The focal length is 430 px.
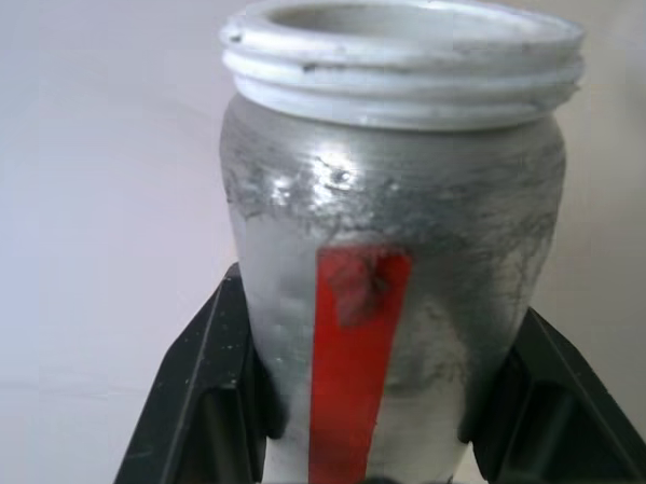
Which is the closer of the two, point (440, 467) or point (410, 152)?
point (410, 152)

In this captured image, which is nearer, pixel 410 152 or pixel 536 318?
pixel 410 152

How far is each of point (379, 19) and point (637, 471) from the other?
0.245ft

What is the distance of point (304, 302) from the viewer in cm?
5.5

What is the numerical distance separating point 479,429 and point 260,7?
3.05 inches

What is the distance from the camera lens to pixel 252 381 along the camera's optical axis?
6.4 cm

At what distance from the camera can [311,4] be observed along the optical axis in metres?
0.066

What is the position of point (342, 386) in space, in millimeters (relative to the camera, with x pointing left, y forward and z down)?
(-3, 58, 20)

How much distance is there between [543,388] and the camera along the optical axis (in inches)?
2.42

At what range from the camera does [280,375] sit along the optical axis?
0.205ft

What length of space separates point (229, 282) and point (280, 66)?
0.039m

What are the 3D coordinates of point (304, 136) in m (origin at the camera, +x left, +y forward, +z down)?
(0.002, 0.053, -0.013)

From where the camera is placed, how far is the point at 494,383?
0.067m

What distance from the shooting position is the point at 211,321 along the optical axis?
0.222 ft

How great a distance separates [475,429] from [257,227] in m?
0.051

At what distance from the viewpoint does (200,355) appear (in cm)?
6.2

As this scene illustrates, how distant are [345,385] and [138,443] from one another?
28 mm

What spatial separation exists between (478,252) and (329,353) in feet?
0.077

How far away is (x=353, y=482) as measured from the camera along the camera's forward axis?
0.228 ft

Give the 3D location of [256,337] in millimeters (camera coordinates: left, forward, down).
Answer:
(10, 64, 15)
